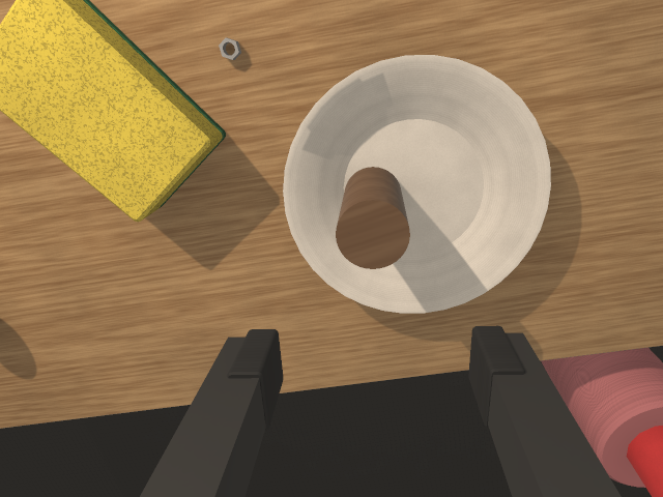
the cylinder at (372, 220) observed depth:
20.0 centimetres
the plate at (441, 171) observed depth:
25.4 centimetres
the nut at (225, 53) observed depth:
24.0 centimetres
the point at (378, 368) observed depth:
32.1 centimetres
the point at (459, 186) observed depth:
25.7 centimetres
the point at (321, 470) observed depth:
146.0 centimetres
